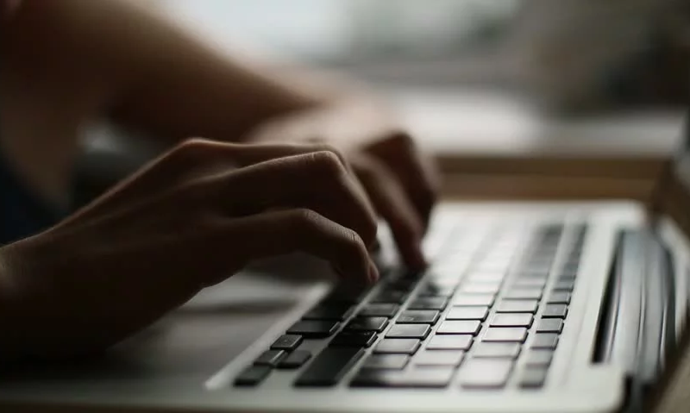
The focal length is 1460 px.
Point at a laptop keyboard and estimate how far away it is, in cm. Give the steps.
Position in the image: (442, 320)
Opposite edges: (235, 382), (573, 281)
Size in pixels = √((573 - 235)² + (382 - 281)²) = 353 px
True size ≈ 13.4 cm
Depth = focal length × true size / size in pixels = 1460 × 13.4 / 353 = 55.4 cm
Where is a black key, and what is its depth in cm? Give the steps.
Position in the image: (404, 378)
Opposite edges: (352, 380), (452, 376)
Size in pixels = √((452 - 352)² + (380 - 376)²) = 100 px
True size ≈ 3.3 cm
Depth = focal length × true size / size in pixels = 1460 × 3.3 / 100 = 48.2 cm
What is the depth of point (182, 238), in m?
0.54
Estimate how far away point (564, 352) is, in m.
0.50
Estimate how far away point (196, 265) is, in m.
0.54
